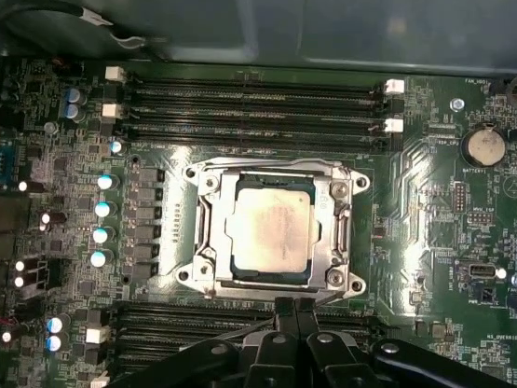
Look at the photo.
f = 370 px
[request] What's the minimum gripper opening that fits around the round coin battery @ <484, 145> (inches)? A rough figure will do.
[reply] roughly 1 inch
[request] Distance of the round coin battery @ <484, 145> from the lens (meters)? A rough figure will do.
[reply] I'd say 0.20 meters.
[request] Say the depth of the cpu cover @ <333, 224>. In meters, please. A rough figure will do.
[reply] I'd say 0.20 meters.
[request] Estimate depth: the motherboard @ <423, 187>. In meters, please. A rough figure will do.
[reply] It's 0.20 meters away.
